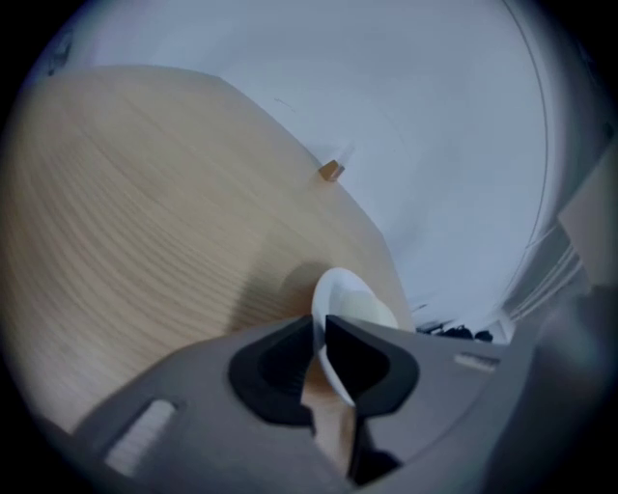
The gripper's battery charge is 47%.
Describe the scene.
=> A fisheye view looks past a grey gripper with black fingertips toward a pale wood-grain surface. A white, rounded dish-like object is at the fingertips, and a small brown item sits near the edge of the wooden surface. Beyond it is a large pale area, with some cables at the right.
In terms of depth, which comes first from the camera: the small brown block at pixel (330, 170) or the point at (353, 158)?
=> small brown block at pixel (330, 170)
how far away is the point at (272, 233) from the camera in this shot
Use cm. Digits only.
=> 15.2
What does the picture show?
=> A gripper with black fingertips is at a white dish-like object over a light wooden surface.
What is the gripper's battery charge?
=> The gripper's battery charge is 47%.
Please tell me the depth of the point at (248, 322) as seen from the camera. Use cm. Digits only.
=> 9.0
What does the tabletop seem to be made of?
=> It seems to be made of light wood or a wood-look laminate.
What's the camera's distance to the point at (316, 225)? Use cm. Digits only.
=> 23.0
